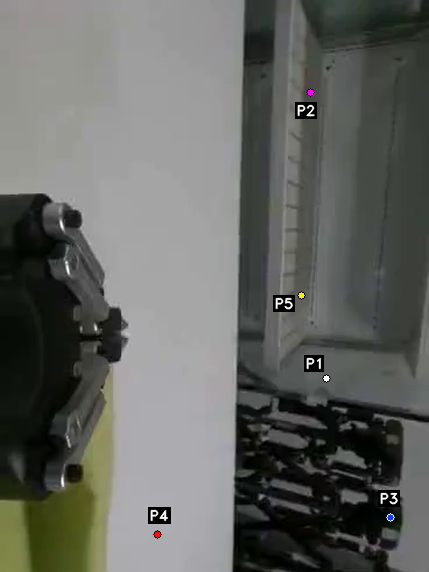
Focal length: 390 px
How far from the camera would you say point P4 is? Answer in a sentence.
The z-distance from the camera to point P4 is 389 millimeters.

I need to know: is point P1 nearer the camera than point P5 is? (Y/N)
Y

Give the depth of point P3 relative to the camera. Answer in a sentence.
The distance from the camera to point P3 comes out to 1089 millimeters.

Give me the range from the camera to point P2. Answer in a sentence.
In camera coordinates, point P2 has a depth of 1082 millimeters.

